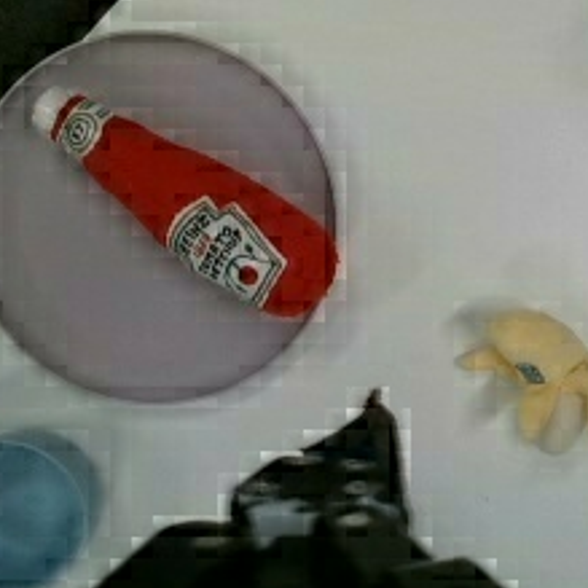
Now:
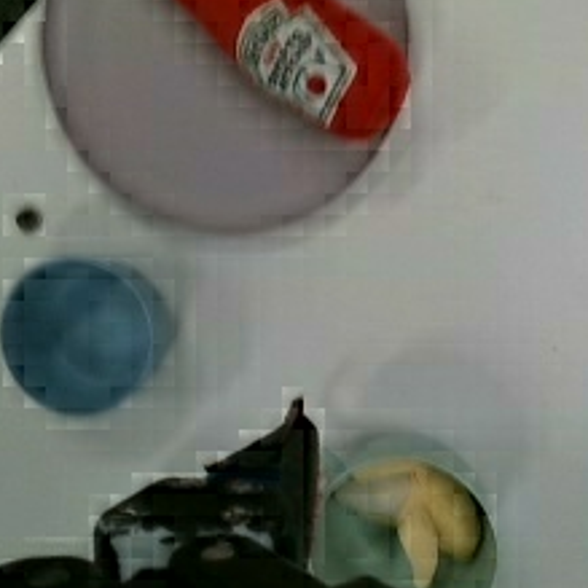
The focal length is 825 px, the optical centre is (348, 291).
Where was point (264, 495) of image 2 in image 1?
on the gripper
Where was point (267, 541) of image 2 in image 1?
on the gripper
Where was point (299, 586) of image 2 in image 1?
on the gripper
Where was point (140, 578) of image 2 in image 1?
on the gripper
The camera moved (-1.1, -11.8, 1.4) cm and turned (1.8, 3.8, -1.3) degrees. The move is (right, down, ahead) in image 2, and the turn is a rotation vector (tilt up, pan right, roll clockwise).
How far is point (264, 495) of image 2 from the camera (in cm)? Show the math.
Same point in image 1: it moves with the camera, so can't triangulate
Estimated depth ≈ 12.1 cm
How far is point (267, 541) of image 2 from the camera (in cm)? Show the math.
Same point in image 1: it moves with the camera, so can't triangulate
Estimated depth ≈ 11.0 cm
